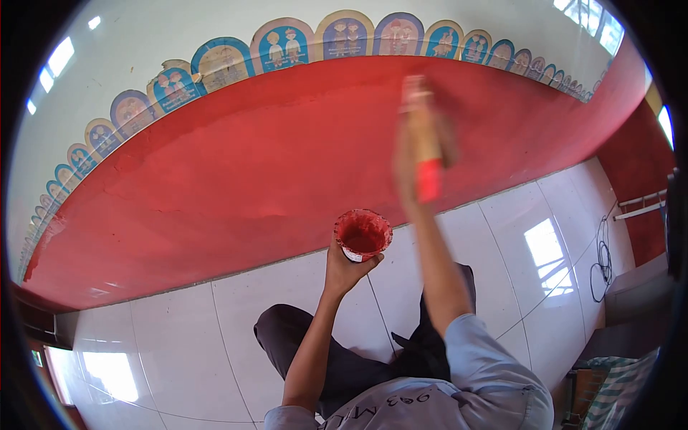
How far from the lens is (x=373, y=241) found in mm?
422

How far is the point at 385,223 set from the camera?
1.250 ft

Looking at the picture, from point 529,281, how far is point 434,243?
90.9 centimetres

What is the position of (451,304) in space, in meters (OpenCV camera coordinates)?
(0.177, 0.133, 0.319)

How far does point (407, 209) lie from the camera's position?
320mm

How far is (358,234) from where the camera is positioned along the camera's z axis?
420 millimetres

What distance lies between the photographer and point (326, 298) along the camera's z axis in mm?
369

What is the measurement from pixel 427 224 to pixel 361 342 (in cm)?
55.7

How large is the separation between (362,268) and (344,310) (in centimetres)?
43.5

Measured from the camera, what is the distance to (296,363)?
0.342 metres

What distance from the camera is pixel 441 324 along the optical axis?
332 millimetres

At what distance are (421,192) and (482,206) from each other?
2.964ft

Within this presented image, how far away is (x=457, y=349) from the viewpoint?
9.67 inches

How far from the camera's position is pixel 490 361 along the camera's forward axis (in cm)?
19.1

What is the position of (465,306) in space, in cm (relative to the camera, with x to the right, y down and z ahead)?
(20.1, 13.7, 31.1)

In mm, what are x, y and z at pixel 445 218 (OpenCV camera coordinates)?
(429, -23, 869)
